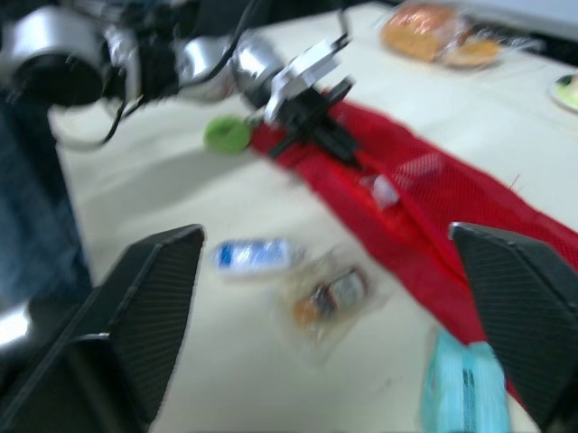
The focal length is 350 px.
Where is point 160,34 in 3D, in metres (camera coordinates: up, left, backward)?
(0.174, 0.128, -0.341)

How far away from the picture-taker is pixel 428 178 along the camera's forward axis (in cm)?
38.7

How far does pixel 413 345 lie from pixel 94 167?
41.8 cm

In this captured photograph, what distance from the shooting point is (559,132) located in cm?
49.7

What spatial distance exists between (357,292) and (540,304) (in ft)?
0.796

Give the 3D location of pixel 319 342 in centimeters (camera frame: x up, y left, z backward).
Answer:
(-9.8, -2.0, -27.1)

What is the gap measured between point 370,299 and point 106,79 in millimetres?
301

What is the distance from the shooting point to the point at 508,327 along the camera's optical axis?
0.248 ft

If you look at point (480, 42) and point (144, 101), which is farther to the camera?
point (480, 42)

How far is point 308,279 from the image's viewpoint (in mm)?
314

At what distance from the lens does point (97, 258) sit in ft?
1.116

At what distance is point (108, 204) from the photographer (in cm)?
39.7

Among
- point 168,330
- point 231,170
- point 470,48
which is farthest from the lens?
point 470,48

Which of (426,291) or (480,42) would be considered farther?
(480,42)

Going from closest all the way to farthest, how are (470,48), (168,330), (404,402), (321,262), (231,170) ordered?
1. (168,330)
2. (404,402)
3. (321,262)
4. (231,170)
5. (470,48)

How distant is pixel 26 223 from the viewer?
86.5cm

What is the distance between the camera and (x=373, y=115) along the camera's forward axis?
18.84 inches

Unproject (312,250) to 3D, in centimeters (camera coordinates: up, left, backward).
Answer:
(-3.3, -1.9, -33.9)

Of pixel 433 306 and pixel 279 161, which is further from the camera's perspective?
pixel 279 161

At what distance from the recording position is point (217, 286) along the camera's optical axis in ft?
1.017

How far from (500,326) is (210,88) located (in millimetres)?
390

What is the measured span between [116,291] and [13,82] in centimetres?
30.4

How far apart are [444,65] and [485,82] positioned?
8.8cm
